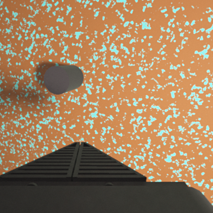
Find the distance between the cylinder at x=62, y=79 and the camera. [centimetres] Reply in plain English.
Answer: The distance from the camera to the cylinder at x=62, y=79 is 27.8 cm.
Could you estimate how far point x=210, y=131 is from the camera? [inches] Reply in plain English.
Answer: The camera is separated from point x=210, y=131 by 11.9 in.
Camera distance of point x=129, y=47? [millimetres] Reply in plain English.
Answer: The camera is separated from point x=129, y=47 by 303 mm.
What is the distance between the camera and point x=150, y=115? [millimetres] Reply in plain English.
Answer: The camera sees point x=150, y=115 at a depth of 320 mm.
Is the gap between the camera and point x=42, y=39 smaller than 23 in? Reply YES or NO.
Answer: YES
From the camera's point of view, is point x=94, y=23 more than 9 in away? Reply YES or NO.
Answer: YES
